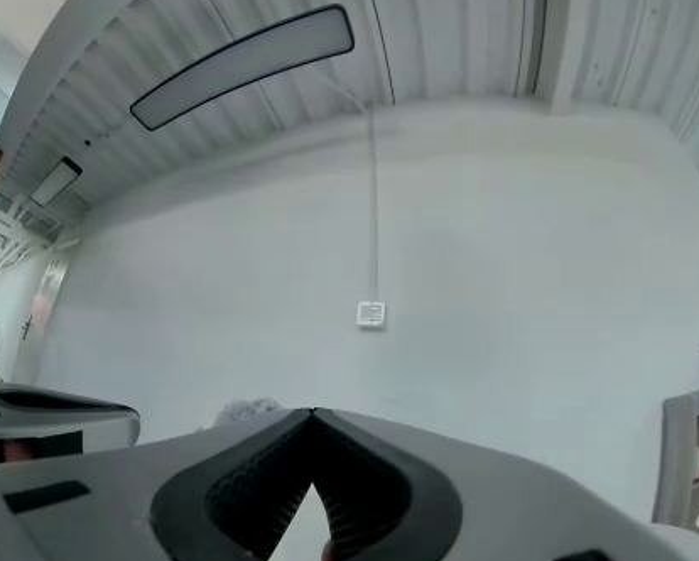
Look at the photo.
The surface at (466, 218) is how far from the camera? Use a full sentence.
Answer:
The surface at (466, 218) has a depth from the camera of 36.1 in.
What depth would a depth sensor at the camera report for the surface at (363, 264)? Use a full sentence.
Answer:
The range from the camera to the surface at (363, 264) is 36.9 in.
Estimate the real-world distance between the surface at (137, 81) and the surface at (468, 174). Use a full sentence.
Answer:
Taking depth into account, the surface at (137, 81) and the surface at (468, 174) are 77.3 in apart.
